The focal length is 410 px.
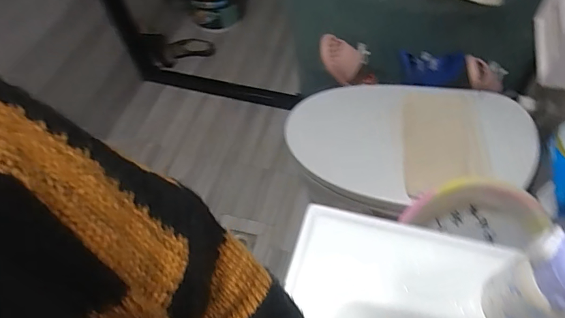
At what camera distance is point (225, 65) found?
208.2 cm

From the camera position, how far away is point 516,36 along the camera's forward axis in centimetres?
124.8

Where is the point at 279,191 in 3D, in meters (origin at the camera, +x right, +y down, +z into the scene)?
(-0.007, 0.127, 1.621)

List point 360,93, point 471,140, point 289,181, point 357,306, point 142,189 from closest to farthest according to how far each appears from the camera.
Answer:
1. point 142,189
2. point 357,306
3. point 471,140
4. point 360,93
5. point 289,181

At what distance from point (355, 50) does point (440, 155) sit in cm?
48.4

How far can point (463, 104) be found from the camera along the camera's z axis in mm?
1118

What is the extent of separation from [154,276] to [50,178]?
0.087 m

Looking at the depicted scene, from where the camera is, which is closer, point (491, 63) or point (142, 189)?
point (142, 189)

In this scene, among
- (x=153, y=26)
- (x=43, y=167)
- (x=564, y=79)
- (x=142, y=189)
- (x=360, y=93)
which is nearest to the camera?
(x=43, y=167)

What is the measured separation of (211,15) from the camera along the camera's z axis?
81.54 inches

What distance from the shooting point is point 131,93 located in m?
1.953

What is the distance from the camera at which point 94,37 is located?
1.629 m

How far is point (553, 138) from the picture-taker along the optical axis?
0.781 meters

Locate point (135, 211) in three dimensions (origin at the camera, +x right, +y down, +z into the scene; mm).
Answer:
(-88, 32, 261)

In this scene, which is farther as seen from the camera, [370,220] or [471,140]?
[471,140]

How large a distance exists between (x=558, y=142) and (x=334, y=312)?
569 millimetres

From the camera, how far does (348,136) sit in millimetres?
1180

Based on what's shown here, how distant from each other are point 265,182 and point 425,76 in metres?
0.724

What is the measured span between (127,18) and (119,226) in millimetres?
1673

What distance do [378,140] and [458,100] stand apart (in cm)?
25.4

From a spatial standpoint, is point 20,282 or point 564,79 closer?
point 20,282

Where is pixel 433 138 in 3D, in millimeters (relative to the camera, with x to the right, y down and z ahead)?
(423, -58, 1117)

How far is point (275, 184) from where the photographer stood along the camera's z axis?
163.0 centimetres
